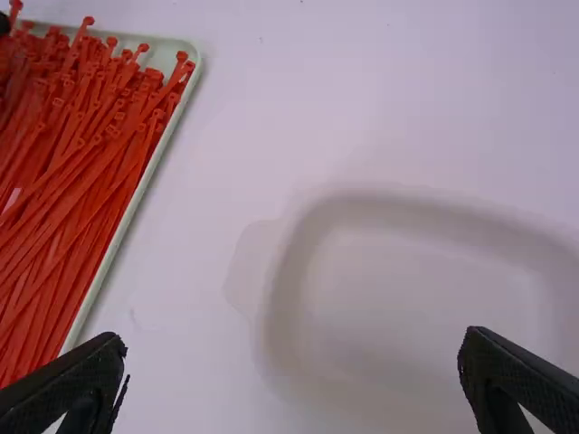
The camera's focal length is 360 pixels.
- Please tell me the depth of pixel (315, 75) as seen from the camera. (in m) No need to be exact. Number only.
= 0.32
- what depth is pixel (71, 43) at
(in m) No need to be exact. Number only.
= 0.38
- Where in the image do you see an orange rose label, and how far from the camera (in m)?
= orange rose label not found
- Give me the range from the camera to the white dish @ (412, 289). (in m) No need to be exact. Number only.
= 0.24
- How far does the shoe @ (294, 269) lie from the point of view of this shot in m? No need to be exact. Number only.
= not in the image
